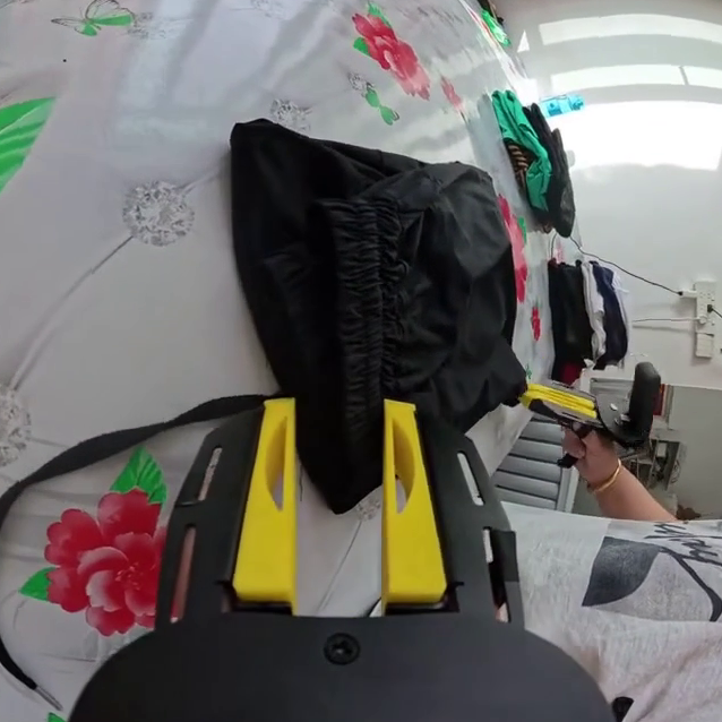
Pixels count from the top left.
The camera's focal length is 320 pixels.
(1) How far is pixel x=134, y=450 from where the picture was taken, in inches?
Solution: 5.2 inches
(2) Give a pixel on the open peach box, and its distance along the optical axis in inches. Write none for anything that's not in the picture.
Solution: none
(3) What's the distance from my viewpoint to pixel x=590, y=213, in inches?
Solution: 51.3 inches
